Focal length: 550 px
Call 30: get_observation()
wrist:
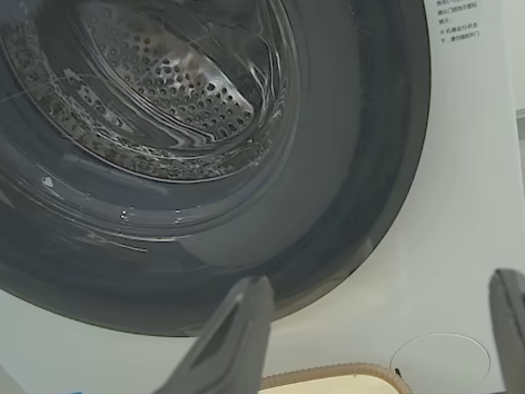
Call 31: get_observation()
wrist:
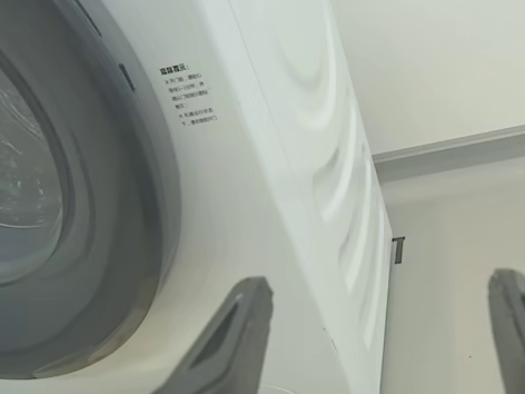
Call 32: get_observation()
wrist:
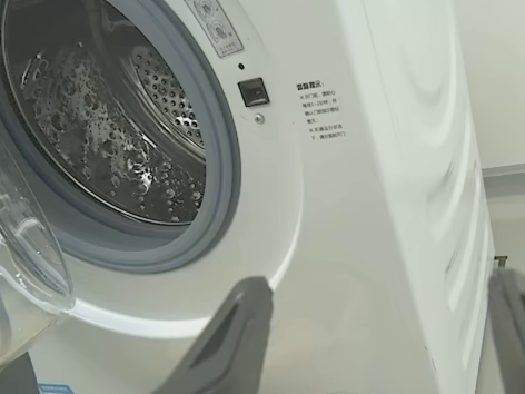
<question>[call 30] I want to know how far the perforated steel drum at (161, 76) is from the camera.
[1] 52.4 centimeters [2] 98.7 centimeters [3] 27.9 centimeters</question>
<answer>[1]</answer>
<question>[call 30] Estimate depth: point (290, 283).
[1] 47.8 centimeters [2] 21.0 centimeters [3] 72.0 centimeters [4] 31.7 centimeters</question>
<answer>[1]</answer>
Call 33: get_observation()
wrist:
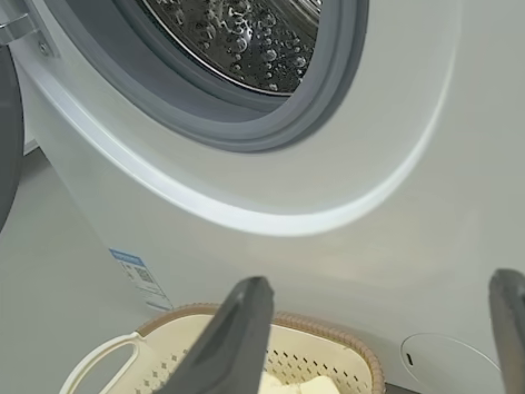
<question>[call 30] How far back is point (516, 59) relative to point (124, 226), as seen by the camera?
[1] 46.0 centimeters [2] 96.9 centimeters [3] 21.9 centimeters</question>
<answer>[1]</answer>
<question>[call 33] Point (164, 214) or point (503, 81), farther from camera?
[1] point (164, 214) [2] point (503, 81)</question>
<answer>[1]</answer>
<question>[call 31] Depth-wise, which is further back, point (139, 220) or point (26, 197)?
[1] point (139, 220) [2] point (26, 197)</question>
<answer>[2]</answer>
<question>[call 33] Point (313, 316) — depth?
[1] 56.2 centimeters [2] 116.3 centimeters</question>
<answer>[1]</answer>
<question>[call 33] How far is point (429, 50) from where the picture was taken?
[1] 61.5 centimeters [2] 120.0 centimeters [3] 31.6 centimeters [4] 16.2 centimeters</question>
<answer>[3]</answer>
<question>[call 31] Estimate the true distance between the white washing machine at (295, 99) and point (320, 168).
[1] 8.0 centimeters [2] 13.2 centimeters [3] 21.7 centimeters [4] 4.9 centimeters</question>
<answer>[1]</answer>
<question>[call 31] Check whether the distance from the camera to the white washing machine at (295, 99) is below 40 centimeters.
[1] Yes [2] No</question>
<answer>[2]</answer>
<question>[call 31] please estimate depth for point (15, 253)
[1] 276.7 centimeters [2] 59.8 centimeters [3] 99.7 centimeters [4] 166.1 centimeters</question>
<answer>[2]</answer>
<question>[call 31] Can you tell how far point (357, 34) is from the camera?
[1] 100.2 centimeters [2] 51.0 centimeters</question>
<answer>[1]</answer>
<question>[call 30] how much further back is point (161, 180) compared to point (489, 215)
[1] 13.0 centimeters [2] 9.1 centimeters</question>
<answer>[2]</answer>
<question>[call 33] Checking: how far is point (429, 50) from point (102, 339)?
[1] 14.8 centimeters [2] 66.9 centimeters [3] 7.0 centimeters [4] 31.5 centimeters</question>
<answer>[2]</answer>
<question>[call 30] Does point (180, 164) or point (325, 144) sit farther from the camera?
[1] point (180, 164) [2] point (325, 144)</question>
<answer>[1]</answer>
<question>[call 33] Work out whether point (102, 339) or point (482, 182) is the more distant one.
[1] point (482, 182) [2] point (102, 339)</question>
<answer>[2]</answer>
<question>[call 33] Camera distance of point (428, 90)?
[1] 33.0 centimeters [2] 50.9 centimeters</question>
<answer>[1]</answer>
